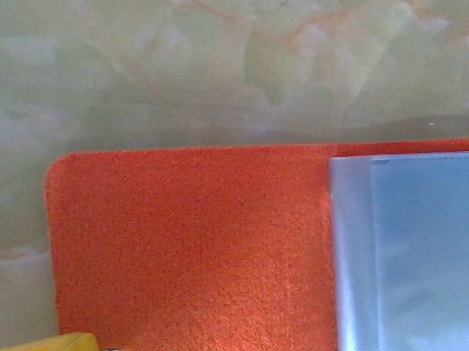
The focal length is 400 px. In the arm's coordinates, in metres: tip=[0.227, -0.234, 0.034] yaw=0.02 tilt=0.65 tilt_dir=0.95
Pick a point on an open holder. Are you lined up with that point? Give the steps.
Open holder: at (202, 287)
Where the gripper would land if lowered straight down: (272, 312)
Offset right in the image ≈ -0.020 m
Offset up in the image ≈ 0.008 m
Image right, in the arm's axes = (cos(yaw), sin(yaw)) = (cos(0.02), sin(0.02)) = (1.000, 0.020)
Image up, in the arm's axes = (-sin(yaw), cos(yaw)) = (-0.020, 1.000)
Move = offset right × image right + offset up × image up = -0.020 × (1.000, 0.020) + 0.008 × (-0.020, 1.000) = (-0.020, 0.008) m
Target = tip + move = (0.227, -0.234) + (-0.020, 0.008) = (0.207, -0.226) m
Length of the move = √((-0.020)² + 0.008²) = 0.022 m
Lined up (within 0.02 m)? 0.022 ≥ 0.02, so no
